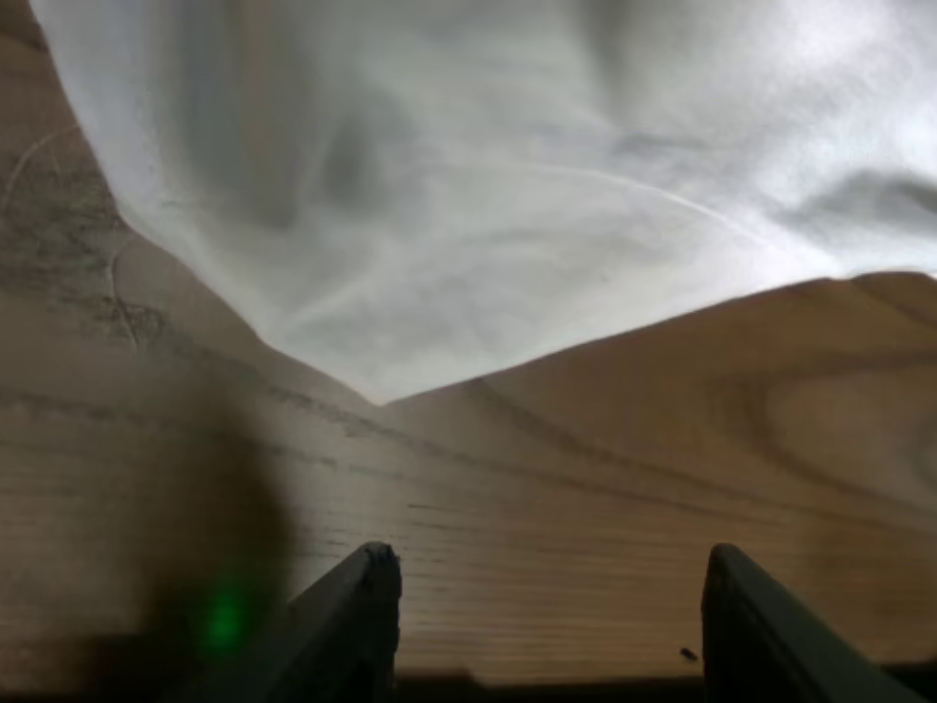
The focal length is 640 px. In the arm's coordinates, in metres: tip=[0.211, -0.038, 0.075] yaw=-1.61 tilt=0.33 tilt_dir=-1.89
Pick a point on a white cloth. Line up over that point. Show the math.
White cloth: at (461, 182)
Spot straight below the gripper: (442, 332)
Offset right in the picture: about 0.007 m
Offset up in the picture: about 0.037 m
Picture right, in the arm's axes = (cos(yaw), sin(yaw)) = (cos(-1.61), sin(-1.61)) = (-0.039, -0.999)
Picture up, in the arm's axes = (-sin(yaw), cos(yaw)) = (0.999, -0.039)
Move = offset right * picture right + offset up * picture up = 0.007 * (-0.039, -0.999) + 0.037 * (0.999, -0.039) = (0.037, -0.008) m
Target = tip + move = (0.211, -0.038) + (0.037, -0.008) = (0.248, -0.046) m
Length of the move = sqrt(0.037^2 + (-0.008)^2) = 0.038 m
Already lined up (within 0.02 m)? 0.038 >= 0.02, so no
